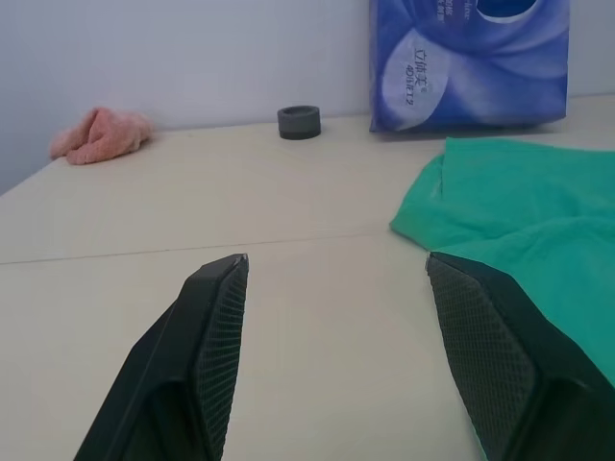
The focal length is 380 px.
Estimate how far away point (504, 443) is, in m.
0.065
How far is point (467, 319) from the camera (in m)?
0.080
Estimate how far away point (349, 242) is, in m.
0.293
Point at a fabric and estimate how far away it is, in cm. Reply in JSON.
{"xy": [106, 134], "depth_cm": 52.4}
